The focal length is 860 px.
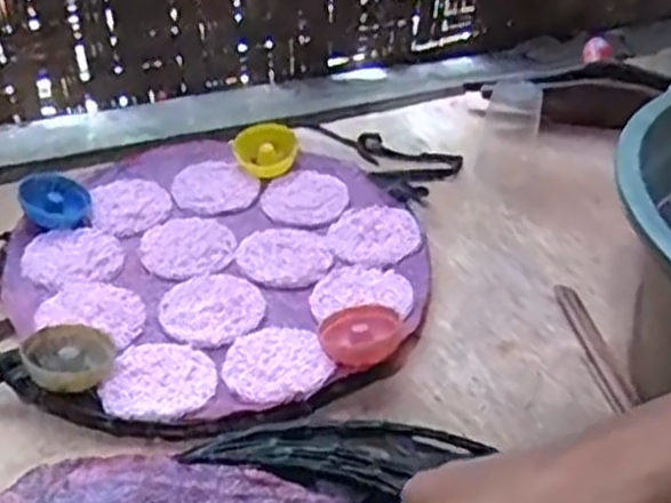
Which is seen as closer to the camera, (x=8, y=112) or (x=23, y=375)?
(x=23, y=375)

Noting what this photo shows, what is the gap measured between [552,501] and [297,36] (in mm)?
777

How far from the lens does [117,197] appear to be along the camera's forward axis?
769 mm

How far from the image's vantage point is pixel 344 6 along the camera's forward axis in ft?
3.268

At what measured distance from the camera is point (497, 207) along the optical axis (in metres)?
0.816

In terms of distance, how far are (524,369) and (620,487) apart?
1.097ft

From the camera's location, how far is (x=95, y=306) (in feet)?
2.103

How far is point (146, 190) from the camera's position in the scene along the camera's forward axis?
0.781m

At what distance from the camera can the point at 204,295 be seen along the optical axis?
0.672 meters

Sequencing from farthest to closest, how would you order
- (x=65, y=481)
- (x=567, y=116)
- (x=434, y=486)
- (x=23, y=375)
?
(x=567, y=116), (x=23, y=375), (x=65, y=481), (x=434, y=486)

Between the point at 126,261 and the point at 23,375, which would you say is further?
the point at 126,261

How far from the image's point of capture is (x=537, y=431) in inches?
23.67

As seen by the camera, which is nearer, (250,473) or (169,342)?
(250,473)

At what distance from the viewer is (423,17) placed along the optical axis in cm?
103.9

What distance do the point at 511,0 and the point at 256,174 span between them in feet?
1.623

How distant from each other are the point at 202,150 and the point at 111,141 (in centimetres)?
14.3

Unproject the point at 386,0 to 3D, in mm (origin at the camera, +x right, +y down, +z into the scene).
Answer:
(61, -295, 1009)

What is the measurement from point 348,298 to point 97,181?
0.271 metres

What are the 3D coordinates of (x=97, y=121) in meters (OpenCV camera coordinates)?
(-0.254, -0.139, 0.921)

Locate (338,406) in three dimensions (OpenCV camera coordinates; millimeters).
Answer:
(2, 107, 592)

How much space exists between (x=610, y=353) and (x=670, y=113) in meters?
0.186

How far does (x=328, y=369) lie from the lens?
0.603m

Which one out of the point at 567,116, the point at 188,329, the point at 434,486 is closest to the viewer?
the point at 434,486
